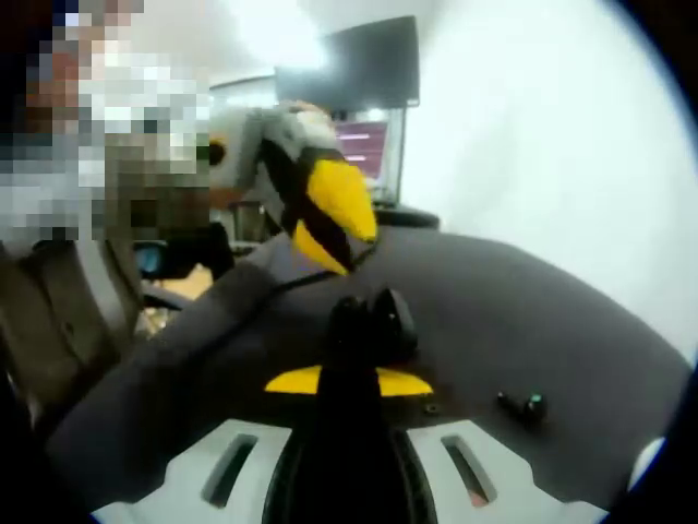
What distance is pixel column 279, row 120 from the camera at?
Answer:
I'd estimate 13.2 cm.
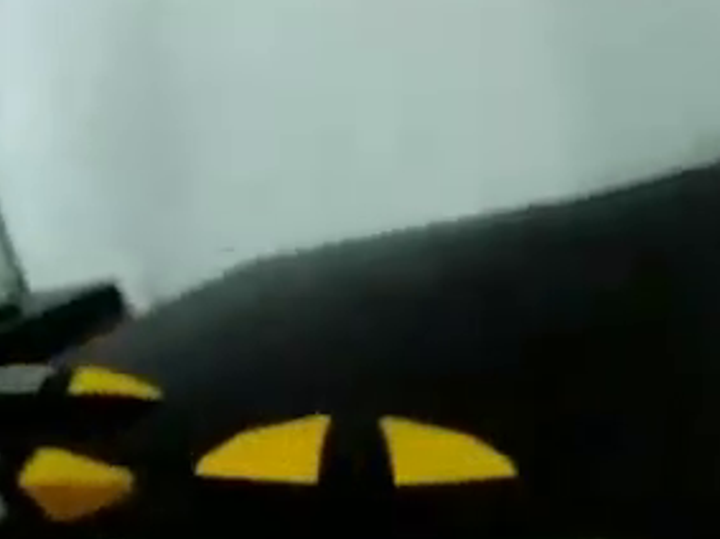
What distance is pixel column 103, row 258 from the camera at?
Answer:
I'd estimate 123.3 cm.
